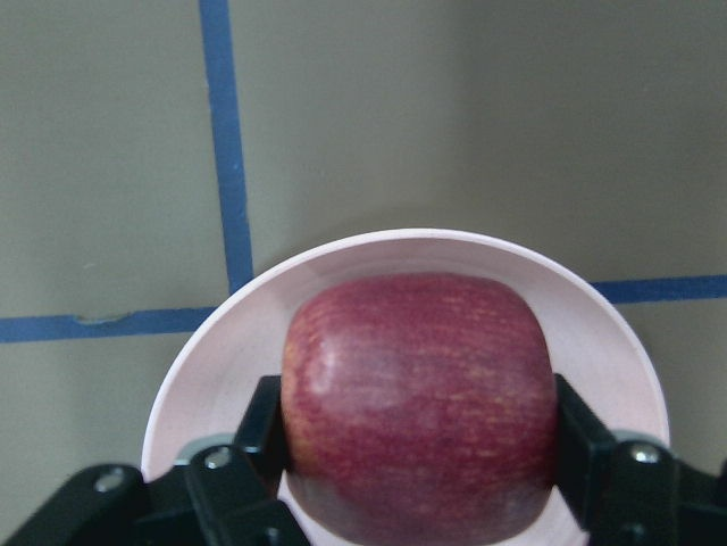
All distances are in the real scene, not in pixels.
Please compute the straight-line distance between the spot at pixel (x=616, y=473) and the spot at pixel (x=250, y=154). 15 cm
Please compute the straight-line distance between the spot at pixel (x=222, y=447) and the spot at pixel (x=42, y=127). 14 cm
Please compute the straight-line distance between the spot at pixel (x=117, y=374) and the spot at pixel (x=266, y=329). 7 cm
